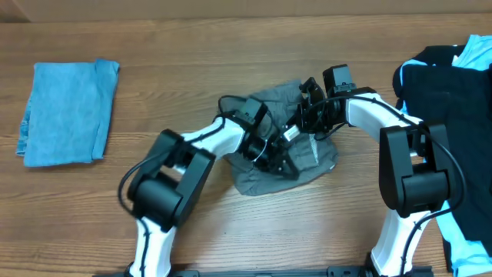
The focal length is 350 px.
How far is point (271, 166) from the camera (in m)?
0.795
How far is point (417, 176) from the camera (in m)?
0.516
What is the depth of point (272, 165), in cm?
79.6
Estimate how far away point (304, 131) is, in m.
0.858
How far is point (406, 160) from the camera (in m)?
0.511
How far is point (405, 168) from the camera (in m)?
0.511
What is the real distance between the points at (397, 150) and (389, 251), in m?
0.218
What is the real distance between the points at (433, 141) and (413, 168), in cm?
4.8
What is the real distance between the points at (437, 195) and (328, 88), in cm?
36.8
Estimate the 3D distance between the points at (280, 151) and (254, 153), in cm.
5.9
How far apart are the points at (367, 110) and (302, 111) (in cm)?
23.7
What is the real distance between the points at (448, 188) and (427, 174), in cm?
3.7
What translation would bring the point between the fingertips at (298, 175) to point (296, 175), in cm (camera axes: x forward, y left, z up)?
-0.7, 0.7, 0.3
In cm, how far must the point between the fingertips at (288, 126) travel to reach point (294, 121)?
2.5
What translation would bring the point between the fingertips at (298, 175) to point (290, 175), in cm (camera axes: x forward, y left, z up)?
-1.4, 2.1, 0.3
